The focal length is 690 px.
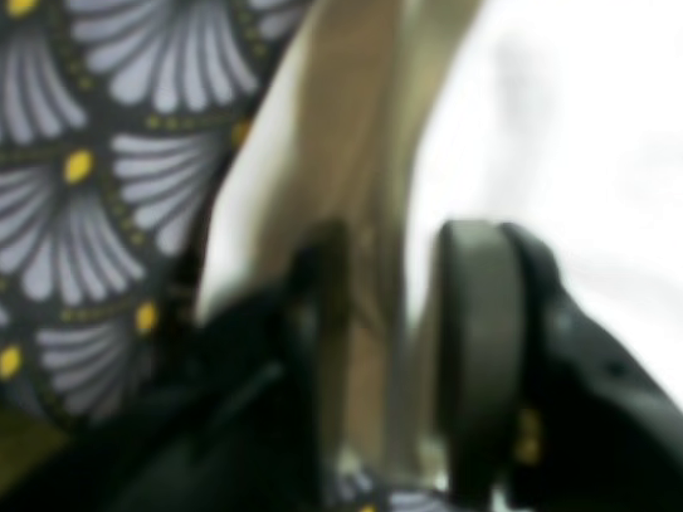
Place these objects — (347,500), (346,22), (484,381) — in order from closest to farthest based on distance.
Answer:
(484,381) → (346,22) → (347,500)

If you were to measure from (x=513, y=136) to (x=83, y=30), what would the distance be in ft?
0.236

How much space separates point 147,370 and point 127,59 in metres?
0.056

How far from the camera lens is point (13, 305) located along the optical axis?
0.417ft

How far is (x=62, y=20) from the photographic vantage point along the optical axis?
115 mm

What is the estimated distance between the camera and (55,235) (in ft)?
0.408

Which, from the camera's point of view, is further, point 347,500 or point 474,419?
point 347,500

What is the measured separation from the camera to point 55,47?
116 millimetres

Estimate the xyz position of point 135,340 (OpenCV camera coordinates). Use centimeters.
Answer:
(-3.8, 1.6, 13.1)

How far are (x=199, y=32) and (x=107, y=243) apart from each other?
4.0 centimetres

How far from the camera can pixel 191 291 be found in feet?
0.425

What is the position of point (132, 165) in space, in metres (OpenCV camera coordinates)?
(-0.035, -0.015, 0.122)

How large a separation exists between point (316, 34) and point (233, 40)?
0.014 meters

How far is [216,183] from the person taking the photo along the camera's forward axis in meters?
0.124

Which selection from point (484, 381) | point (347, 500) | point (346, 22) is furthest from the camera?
point (347, 500)

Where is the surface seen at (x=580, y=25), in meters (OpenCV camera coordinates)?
(0.040, -0.038, 0.114)

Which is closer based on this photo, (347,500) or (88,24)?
(88,24)

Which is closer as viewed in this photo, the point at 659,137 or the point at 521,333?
the point at 521,333

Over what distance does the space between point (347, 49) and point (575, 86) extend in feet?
0.131

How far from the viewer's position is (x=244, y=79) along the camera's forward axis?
12.0 cm

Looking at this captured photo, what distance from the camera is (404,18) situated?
0.354ft

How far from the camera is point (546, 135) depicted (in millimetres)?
119
